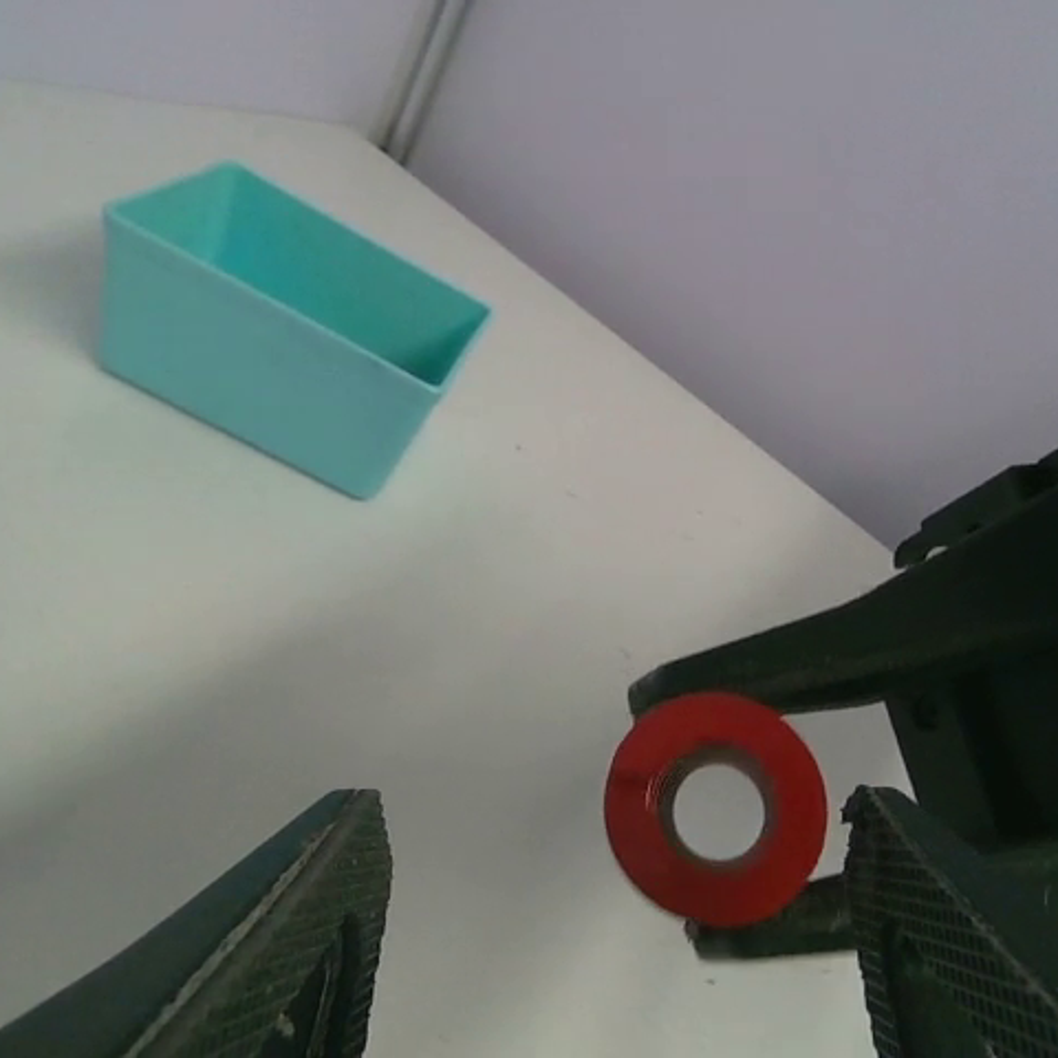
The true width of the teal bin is 137 millimeters.
